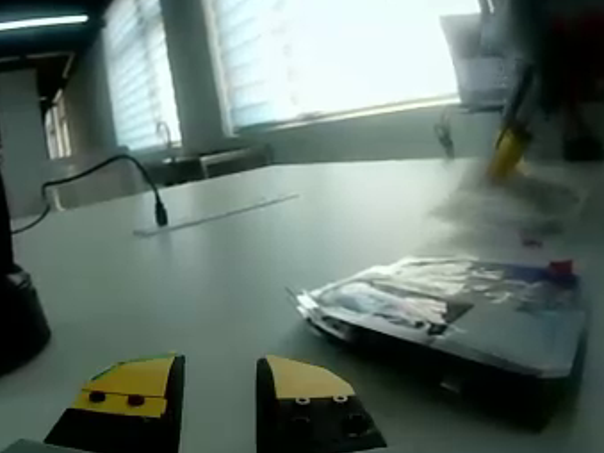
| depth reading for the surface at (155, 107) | 10.2 ft |
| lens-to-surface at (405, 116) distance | 4.8 ft |
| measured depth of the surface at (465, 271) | 0.8 ft |
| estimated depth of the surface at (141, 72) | 10.3 ft |
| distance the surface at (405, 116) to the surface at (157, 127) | 8.1 ft |
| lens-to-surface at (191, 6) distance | 7.3 ft |
